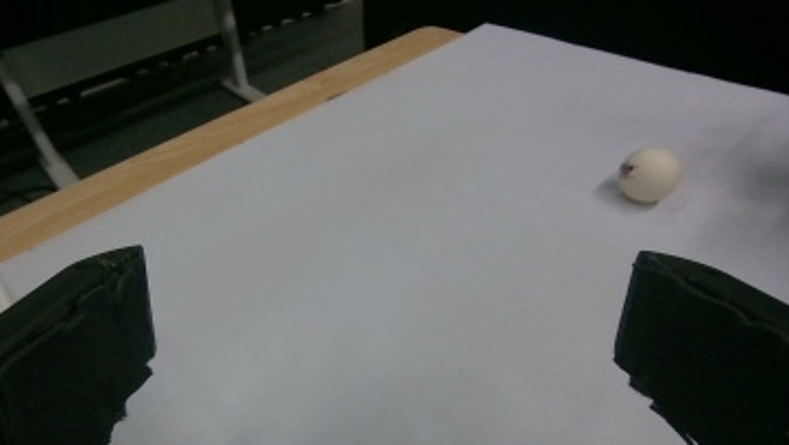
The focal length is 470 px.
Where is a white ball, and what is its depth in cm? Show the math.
Position in the image: (650, 171)
Edge pixels: (650, 149), (650, 201)
Size in pixels = 201 − 149 = 52 px
Actual size ≈ 3.8 cm
Distance = focal length × actual size ÷ size in pixels = 470 × 3.8 ÷ 52 = 34.3 cm
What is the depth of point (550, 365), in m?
0.263
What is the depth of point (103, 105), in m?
1.953
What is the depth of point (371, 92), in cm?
51.5
